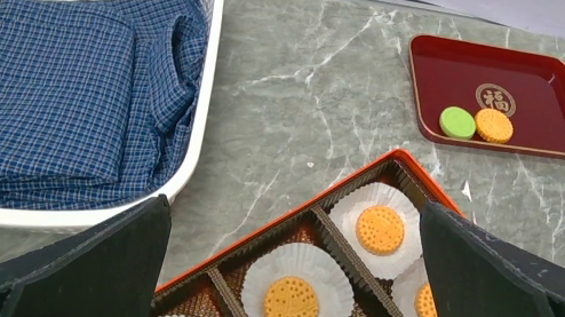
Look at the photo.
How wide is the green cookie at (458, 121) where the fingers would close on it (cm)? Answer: 4.5 cm
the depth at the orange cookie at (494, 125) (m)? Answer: 0.535 m
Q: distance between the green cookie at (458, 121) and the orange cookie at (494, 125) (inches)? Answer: 1.8 in
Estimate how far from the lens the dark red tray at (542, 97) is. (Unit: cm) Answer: 59.6 cm
